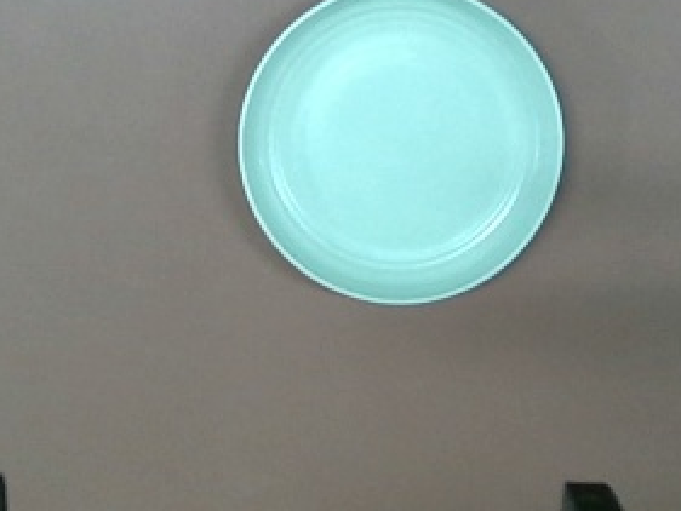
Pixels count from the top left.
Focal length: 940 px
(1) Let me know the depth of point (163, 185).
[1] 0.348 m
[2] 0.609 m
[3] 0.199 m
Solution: 2
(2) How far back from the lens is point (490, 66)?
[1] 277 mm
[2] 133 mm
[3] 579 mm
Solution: 3
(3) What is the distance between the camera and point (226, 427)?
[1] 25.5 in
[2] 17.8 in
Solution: 1
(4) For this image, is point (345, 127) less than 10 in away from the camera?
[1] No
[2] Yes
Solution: 1
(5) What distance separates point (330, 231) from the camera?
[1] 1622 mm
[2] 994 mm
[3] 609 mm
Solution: 3
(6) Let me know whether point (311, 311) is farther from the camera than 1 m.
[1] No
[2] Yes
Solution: 1
